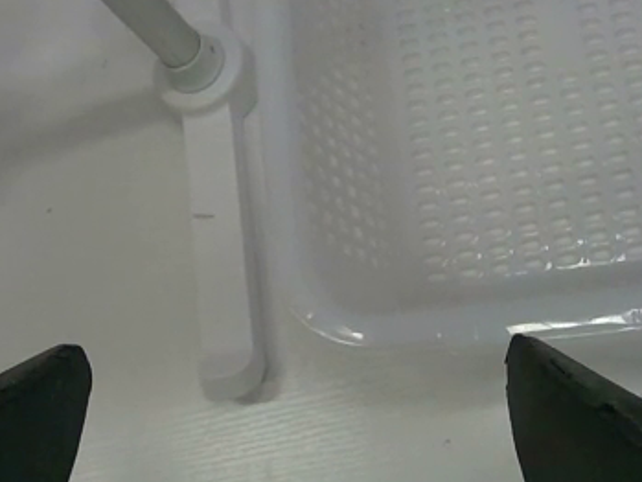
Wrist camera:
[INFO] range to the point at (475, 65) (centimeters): 40.4
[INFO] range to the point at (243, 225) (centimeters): 39.3
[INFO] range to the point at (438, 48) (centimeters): 41.2
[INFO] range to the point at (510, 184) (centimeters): 38.0
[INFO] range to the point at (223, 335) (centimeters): 37.5
